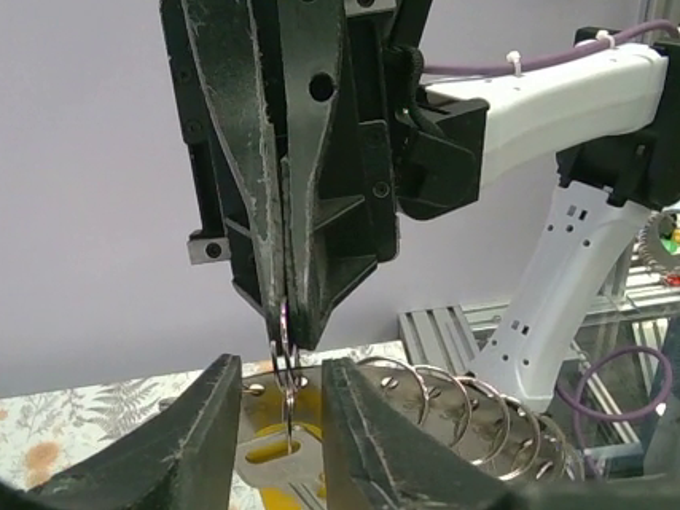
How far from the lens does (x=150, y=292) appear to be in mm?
831

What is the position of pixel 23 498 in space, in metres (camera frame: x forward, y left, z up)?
(0.034, 0.019, -0.014)

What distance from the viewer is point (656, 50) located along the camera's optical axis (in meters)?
0.434

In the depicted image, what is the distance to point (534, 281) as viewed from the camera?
20.89 inches

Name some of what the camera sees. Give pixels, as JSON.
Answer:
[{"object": "keyring", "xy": [290, 408]}]

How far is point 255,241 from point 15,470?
72.5 centimetres

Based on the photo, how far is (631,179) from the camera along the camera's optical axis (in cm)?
47.5

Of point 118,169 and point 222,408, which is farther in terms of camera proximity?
point 118,169

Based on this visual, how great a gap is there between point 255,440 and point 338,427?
0.192ft

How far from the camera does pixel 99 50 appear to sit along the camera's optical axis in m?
0.666

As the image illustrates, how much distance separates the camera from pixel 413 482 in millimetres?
74

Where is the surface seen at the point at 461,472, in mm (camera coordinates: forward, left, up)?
(79, -15, -28)

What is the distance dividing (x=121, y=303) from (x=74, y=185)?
181 mm

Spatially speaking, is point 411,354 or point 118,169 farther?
point 411,354

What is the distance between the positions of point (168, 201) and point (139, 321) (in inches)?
7.61

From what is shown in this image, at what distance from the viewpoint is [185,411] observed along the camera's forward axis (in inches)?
3.93

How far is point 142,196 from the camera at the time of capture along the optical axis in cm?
75.9
